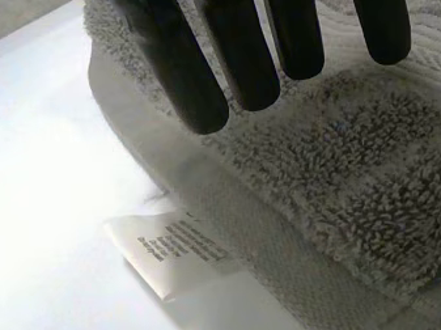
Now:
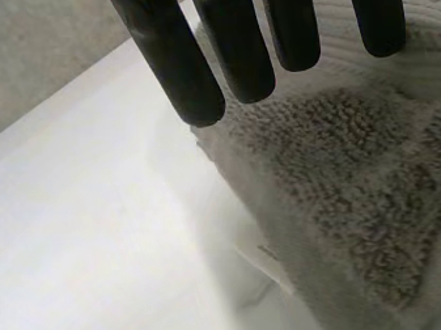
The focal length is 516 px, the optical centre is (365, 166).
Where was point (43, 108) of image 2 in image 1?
[30, 28]
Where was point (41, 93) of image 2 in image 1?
[29, 14]
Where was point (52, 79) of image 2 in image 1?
[42, 2]
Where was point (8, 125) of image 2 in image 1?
out of view
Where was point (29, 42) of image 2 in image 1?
out of view
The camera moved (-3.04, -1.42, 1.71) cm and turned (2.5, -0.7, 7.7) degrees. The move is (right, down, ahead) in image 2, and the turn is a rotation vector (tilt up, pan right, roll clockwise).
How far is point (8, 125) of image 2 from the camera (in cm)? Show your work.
In image 1: out of view, so can't triangulate
Depth ~ 60.4 cm
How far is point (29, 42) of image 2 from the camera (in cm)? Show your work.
In image 1: out of view, so can't triangulate
Depth ~ 59.0 cm
